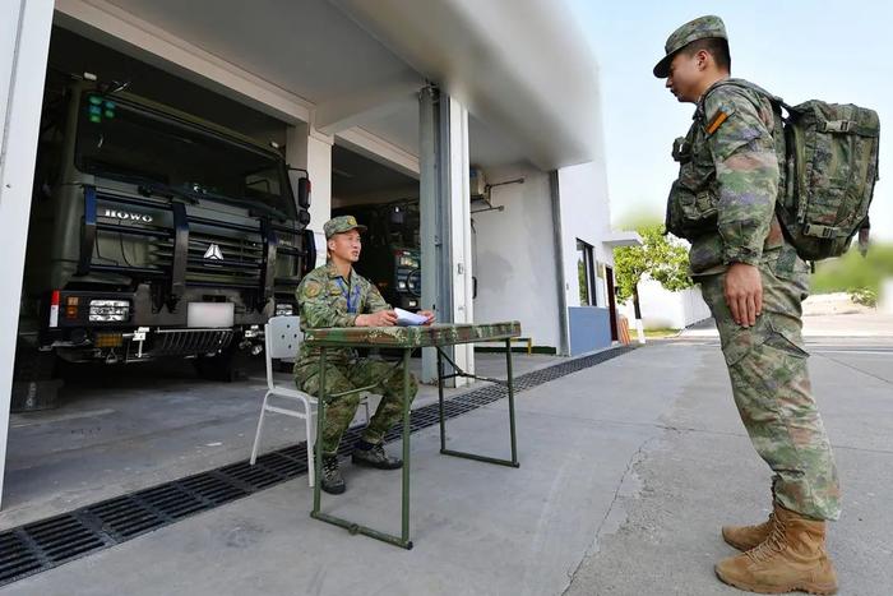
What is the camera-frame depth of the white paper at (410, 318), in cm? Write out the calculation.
Edge pixels: (393, 311), (428, 320)
Real size parallel to the image plane ≈ 15.4 cm
Apparent size = sqrt((428 - 393)^2 + (320 - 311)^2) = 36 px
Focal length ≈ 430 px
Depth = focal length * real size / apparent size = 430 * 15.4 / 36 = 183.9 cm
